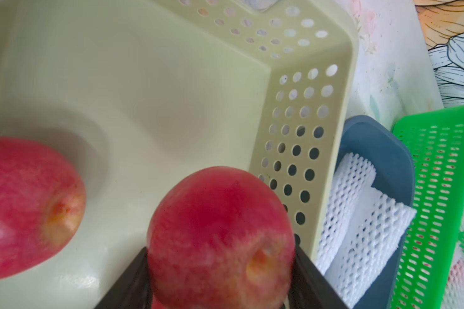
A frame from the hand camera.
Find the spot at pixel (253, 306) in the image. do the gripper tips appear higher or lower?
In the image, the gripper tips appear higher than the spot at pixel (253, 306).
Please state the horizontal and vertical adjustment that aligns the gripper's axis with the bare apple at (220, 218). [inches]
Shift 0.0 in to the left and 1.3 in up.
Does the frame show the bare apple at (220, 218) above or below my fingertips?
The bare apple at (220, 218) appears above the fingertips in the frame.
